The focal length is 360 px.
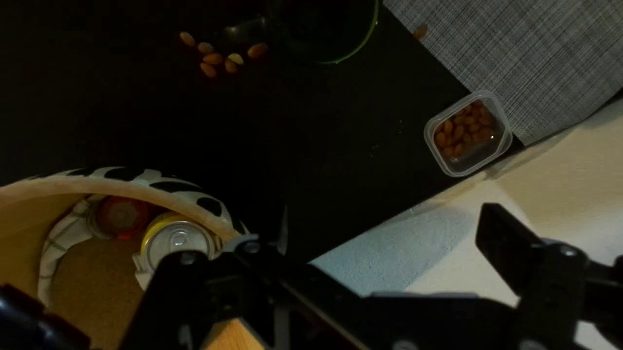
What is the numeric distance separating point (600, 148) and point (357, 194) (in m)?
0.295

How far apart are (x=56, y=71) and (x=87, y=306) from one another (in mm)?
253

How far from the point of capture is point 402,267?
0.442 metres

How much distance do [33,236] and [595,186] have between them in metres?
0.606

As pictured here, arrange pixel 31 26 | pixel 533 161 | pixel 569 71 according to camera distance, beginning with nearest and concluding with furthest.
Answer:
pixel 31 26 → pixel 569 71 → pixel 533 161

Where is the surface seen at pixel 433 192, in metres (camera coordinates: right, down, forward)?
(0.161, 0.021, 0.481)

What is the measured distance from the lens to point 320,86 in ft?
1.321

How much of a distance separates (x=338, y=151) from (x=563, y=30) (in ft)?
0.929

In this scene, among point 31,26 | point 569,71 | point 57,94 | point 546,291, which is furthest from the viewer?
point 569,71

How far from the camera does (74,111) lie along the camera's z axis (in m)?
0.386

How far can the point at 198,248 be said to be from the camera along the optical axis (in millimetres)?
295

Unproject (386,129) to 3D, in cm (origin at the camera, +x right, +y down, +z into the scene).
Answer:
(8.7, -5.8, 43.4)

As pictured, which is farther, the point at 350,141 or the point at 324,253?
the point at 324,253

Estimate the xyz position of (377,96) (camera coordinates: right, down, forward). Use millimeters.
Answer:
(73, -93, 415)

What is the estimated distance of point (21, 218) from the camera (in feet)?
1.059

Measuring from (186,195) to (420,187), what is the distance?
1.016 feet

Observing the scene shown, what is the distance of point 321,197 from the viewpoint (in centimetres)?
47.0

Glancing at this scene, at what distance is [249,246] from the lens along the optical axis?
0.115 m

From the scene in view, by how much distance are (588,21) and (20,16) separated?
58.8cm

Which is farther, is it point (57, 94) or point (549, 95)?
point (549, 95)

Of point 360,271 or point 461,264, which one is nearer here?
point 461,264

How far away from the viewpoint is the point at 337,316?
0.079 m

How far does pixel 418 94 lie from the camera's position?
1.369 ft
